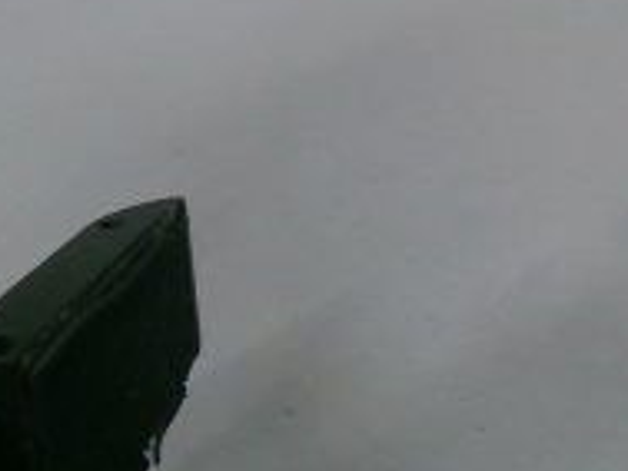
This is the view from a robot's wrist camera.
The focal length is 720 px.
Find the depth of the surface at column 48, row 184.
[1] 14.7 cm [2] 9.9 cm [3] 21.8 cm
1

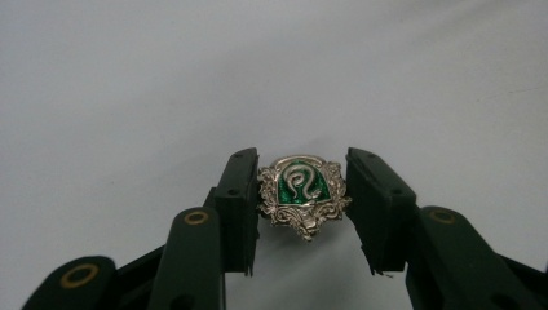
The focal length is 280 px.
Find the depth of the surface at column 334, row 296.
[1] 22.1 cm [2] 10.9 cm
2

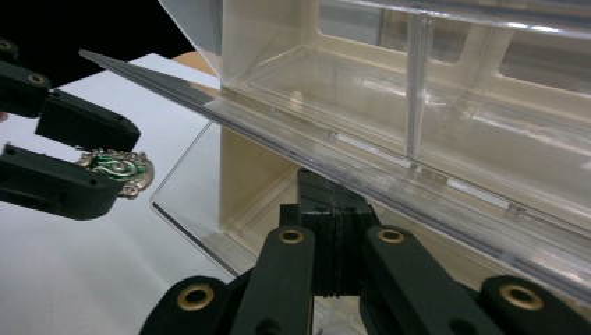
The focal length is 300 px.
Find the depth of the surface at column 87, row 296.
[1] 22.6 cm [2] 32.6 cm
1

